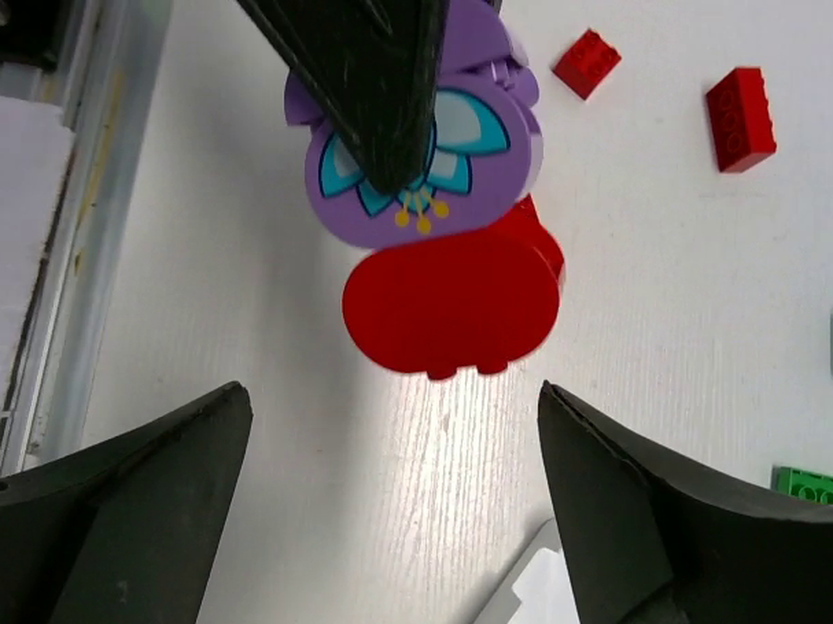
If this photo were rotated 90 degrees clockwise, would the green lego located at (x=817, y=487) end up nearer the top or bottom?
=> bottom
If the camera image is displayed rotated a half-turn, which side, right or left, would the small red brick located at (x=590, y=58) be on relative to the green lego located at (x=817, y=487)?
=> right
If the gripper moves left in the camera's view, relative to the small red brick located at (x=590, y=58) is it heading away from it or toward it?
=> away from it
